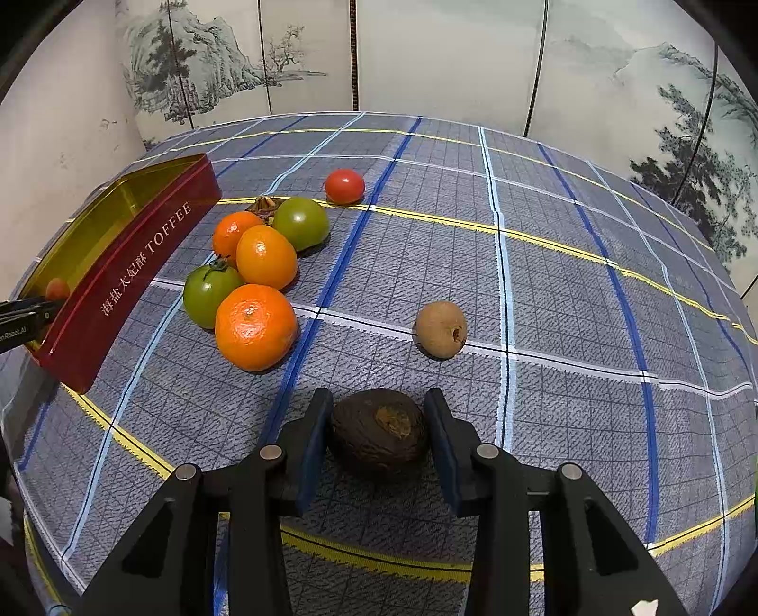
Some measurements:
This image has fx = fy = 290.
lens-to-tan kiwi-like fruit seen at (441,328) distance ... 12.7 cm
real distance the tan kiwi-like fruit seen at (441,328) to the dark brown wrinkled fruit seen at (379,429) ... 5.5 cm
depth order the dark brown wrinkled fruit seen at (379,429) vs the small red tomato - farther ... The small red tomato
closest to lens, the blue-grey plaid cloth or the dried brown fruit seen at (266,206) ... The blue-grey plaid cloth
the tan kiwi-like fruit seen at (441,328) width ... 2.5 cm
